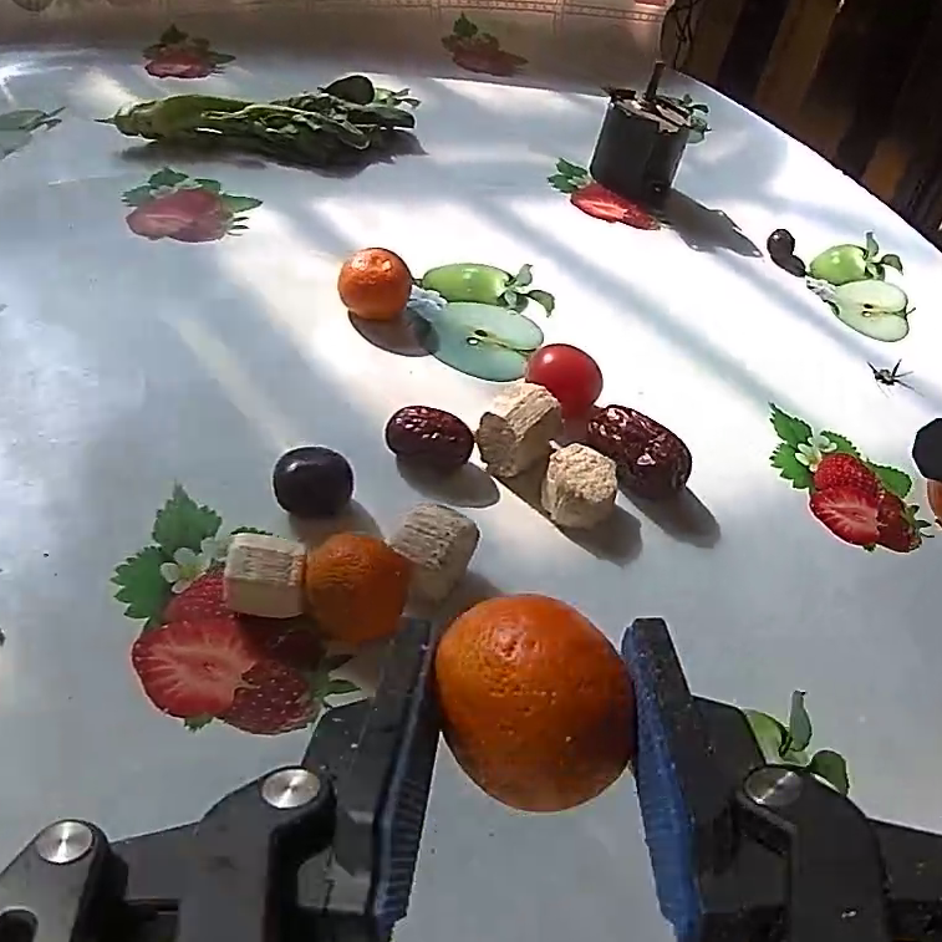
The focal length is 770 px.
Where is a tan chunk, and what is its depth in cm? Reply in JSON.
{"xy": [581, 480], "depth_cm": 27.5}
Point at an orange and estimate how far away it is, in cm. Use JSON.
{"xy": [533, 688], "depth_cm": 9.9}
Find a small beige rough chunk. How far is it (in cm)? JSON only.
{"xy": [519, 429], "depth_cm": 27.6}
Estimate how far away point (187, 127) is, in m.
0.418
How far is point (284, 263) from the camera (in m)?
0.355
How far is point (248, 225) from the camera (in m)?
0.372
